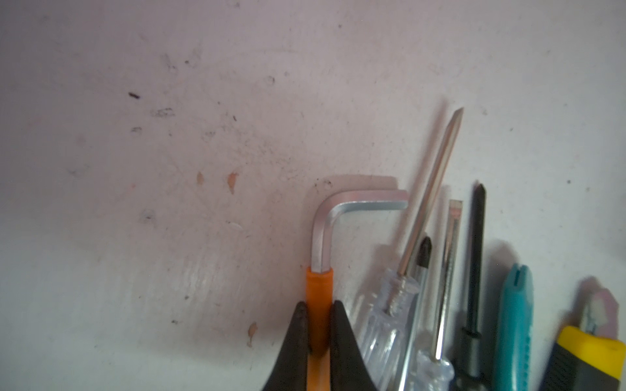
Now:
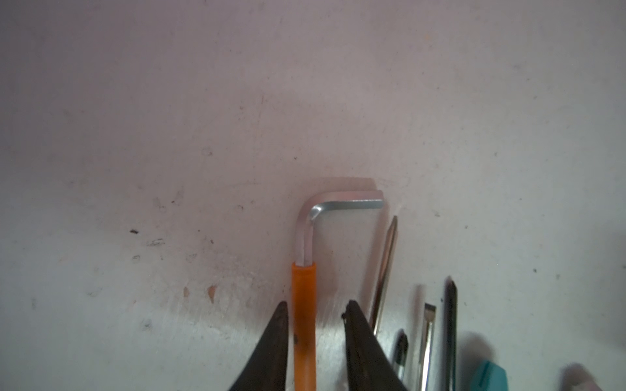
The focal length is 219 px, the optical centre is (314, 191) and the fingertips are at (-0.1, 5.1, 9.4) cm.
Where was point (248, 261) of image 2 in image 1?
[278, 146]
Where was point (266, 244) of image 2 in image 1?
[299, 128]
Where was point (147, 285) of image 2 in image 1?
[151, 166]
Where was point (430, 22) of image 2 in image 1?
out of view
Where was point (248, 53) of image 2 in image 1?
out of view
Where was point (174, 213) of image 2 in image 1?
[188, 78]
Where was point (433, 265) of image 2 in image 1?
[475, 168]
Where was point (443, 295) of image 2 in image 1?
[470, 199]
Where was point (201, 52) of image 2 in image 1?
out of view
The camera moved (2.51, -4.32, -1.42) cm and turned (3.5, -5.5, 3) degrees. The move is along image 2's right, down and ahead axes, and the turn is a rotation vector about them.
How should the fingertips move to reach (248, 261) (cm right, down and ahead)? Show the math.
Match in image 1: (278, 146)
Lens distortion: small
Without the rotation = (278, 146) rotated by (-3.5, 5.5, -3) degrees = (298, 162)
Parallax in y = 162 − 261 = -99 px
Pixels from centre = 162 − 191 = -29 px
Depth = (focal length × move down − pixels from centre × move ahead) ÷ parallax = (219 × (-4.32) − (-29) × (-1.42)) ÷ (-99) = (-946.08 − 41.18) ÷ (-99) = -987.26 ÷ (-99) = 10.0 cm
Right of the camera ≈ -3.0 cm
Down from the camera ≈ 3.0 cm
From the fingertips = (right, down, depth) − fingertips = (-3.0, 3.0, 10.0) − (-0.1, 5.1, 9.4) = (-2.9, -2.1, 0.6) cm
Between the fingers? maybe
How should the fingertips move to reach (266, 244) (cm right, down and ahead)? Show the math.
Match in image 1: (299, 128)
Lens distortion: small
Without the rotation = (299, 128) rotated by (-3.5, 5.5, -3) degrees = (317, 143)
Parallax in y = 143 − 244 = -101 px
Pixels from centre = 143 − 191 = -48 px
Depth = (focal length × move down − pixels from centre × move ahead) ÷ parallax = (219 × (-4.32) − (-48) × (-1.42)) ÷ (-101) = (-946.08 − 68.16) ÷ (-101) = -1014.24 ÷ (-101) = 10.0 cm
Right of the camera = (x − centre x) × depth ÷ focal length = (266 − 314) × 10.0 ÷ 219 = -2.2 cm
Down from the camera = (y − centre y) × depth ÷ focal length = (244 − 191) × 10.0 ÷ 219 = 2.4 cm
From the fingertips = (right, down, depth) − fingertips = (-2.2, 2.4, 10.0) − (-0.1, 5.1, 9.4) = (-2.1, -2.7, 0.6) cm
Between the fingers? no
